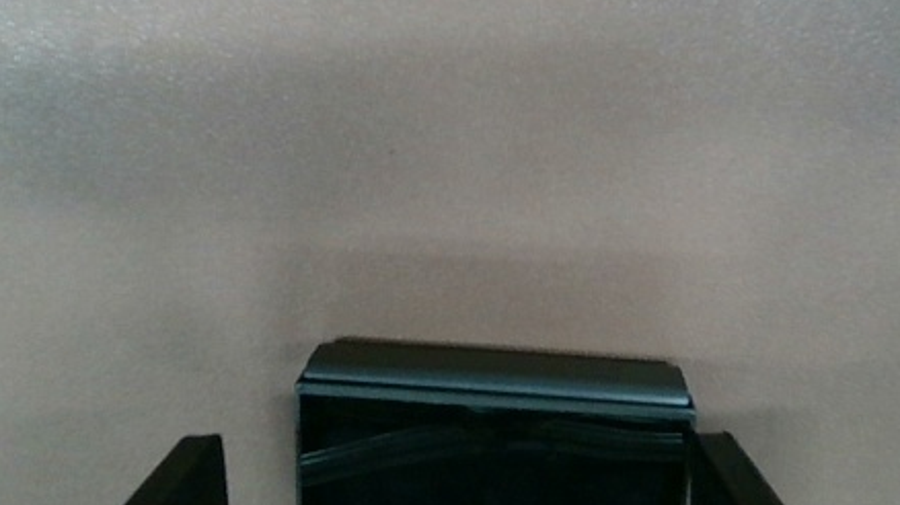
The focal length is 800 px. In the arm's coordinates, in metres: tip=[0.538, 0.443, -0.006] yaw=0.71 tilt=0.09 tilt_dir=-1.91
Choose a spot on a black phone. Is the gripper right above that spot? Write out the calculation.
Black phone: pixel (496, 503)
Where the gripper would land: (460, 446)
Error right in the picture ≈ 0.009 m
Error up in the picture ≈ 0.001 m
Picture right, in the arm's axes = (cos(yaw), sin(yaw)) = (cos(0.71), sin(0.71)) = (0.758, 0.652)
Picture up, in the arm's axes = (-sin(yaw), cos(yaw)) = (-0.652, 0.758)
Move = error right × picture right + error up × picture up = 0.009 × (0.758, 0.652) + 0.001 × (-0.652, 0.758) = (0.006, 0.007) m
Target = tip + move = (0.538, 0.443) + (0.006, 0.007) = (0.544, 0.450) m
Length of the move = √(0.006² + 0.007²) = 0.009 m
Lined up (within 0.02 m)? 0.009 < 0.02, so yes
